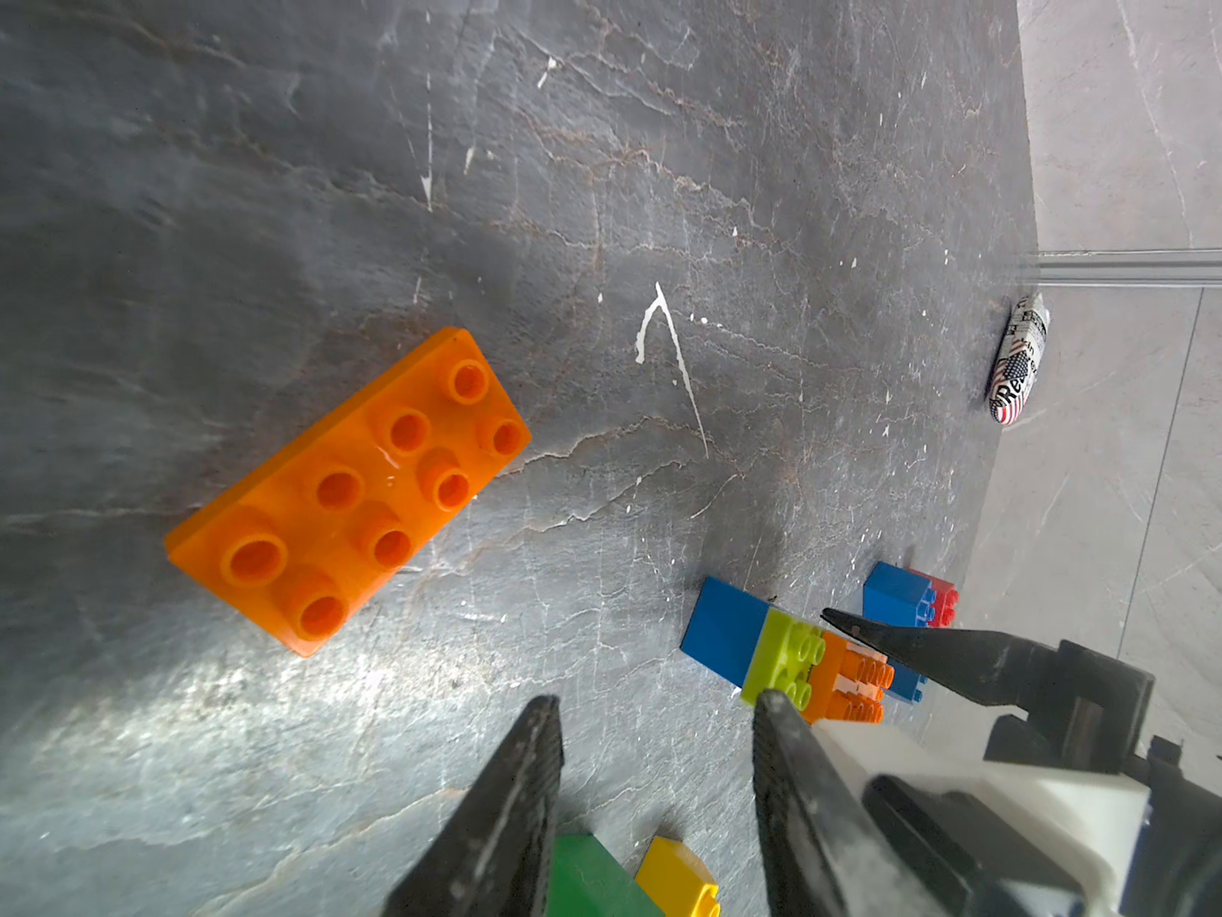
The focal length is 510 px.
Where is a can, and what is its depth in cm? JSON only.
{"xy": [1018, 358], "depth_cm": 58.3}
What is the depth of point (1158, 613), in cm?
65.3
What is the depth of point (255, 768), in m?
0.11
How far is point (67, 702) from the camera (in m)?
0.08
